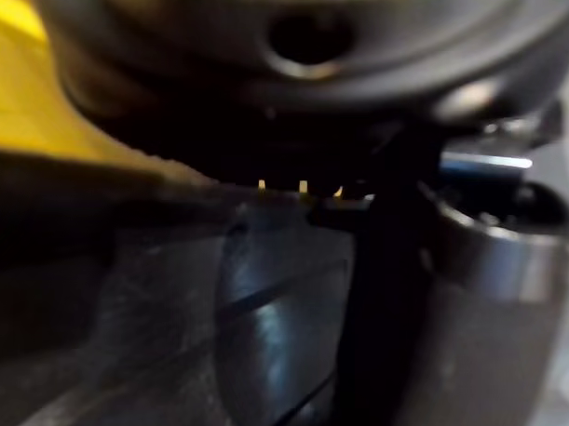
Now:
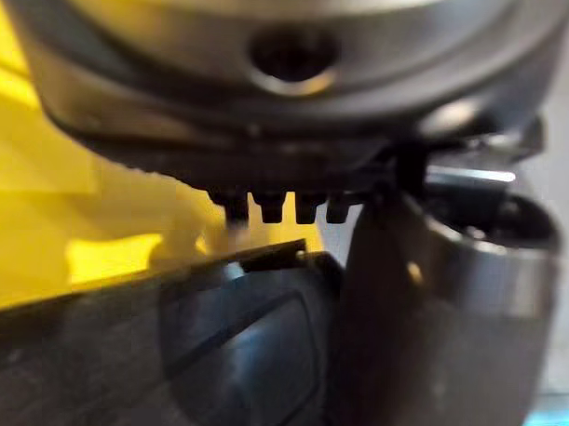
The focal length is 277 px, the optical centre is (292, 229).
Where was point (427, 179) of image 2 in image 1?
moved
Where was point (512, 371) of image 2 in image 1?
moved
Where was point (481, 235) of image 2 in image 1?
moved
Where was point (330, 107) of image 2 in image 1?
moved
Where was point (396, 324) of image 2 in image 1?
on the gripper
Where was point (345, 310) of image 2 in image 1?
on the gripper
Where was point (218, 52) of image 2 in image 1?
moved
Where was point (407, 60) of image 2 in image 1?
moved
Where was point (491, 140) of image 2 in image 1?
moved
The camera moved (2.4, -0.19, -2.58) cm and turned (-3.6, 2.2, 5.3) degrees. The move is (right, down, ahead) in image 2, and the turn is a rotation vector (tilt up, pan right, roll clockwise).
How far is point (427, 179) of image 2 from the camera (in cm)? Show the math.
Match in image 1: it moved, so can't triangulate
Estimated depth ≈ 5.2 cm
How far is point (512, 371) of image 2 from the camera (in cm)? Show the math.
Match in image 1: it moved, so can't triangulate
Estimated depth ≈ 5.0 cm
